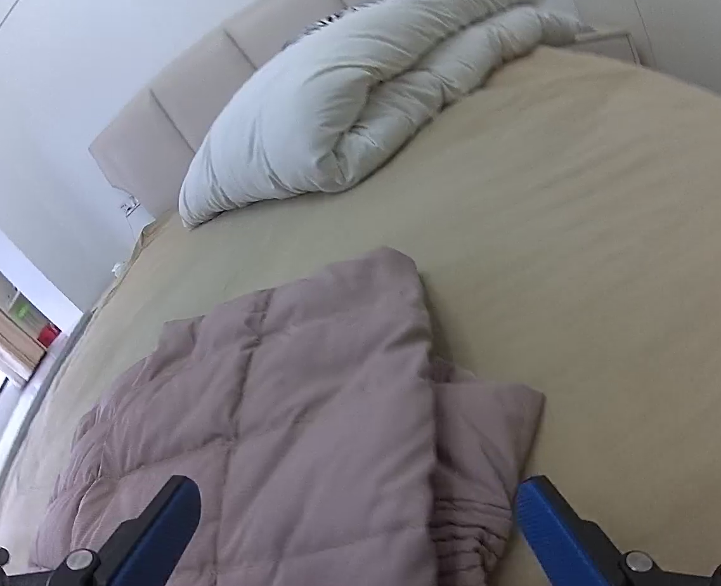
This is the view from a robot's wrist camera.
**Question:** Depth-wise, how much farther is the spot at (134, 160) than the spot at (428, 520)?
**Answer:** 1511 mm

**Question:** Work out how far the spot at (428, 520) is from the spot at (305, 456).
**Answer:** 63 mm

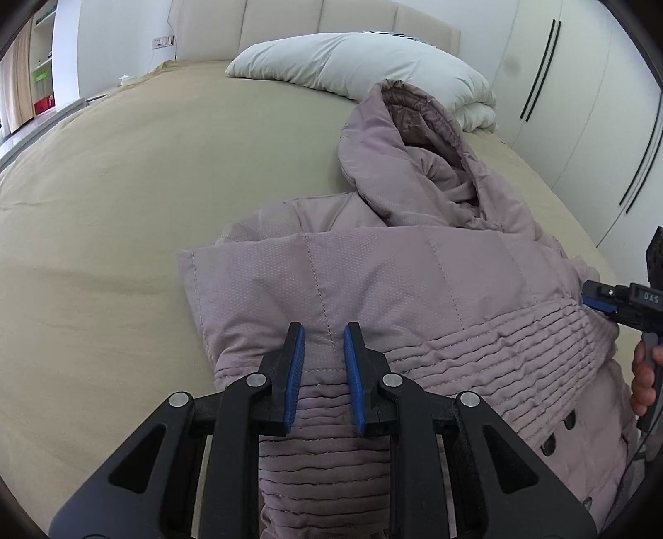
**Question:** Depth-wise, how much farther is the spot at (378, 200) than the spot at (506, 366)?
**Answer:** 108 mm

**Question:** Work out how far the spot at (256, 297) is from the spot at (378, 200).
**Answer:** 139 mm

